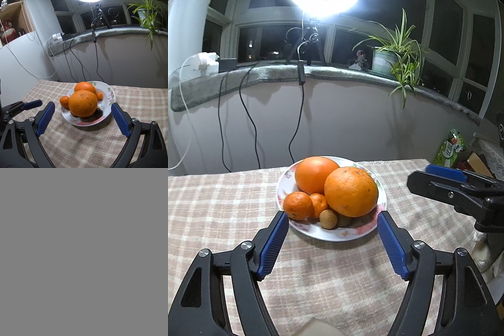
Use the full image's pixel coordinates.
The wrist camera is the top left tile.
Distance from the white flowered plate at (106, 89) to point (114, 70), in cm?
That's roughly 23.4 cm.

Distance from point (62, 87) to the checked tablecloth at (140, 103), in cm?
That's roughly 35.1 cm.

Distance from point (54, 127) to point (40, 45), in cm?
That's roughly 61.0 cm.

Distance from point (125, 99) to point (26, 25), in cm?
That's roughly 86.7 cm.

